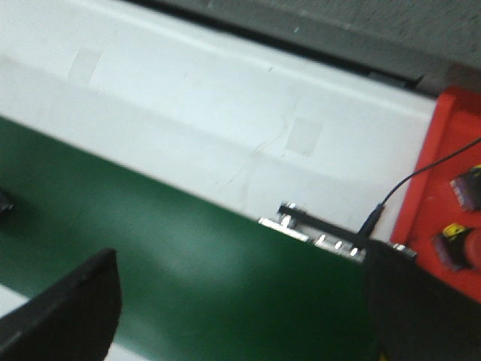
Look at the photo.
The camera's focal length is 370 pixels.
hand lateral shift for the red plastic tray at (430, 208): Right 18.2 cm
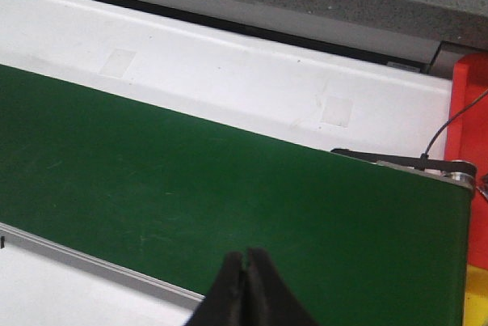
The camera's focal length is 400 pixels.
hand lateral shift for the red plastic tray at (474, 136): Right 23.8 cm
